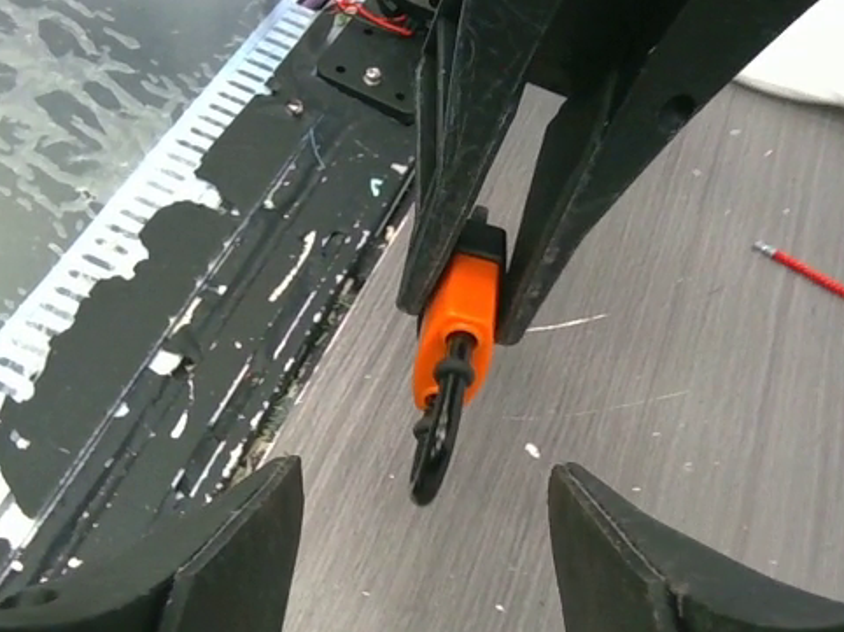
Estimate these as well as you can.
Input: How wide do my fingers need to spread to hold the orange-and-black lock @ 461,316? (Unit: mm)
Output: 20 mm
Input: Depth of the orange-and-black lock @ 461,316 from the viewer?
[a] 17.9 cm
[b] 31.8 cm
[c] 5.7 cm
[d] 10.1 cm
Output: [a] 17.9 cm
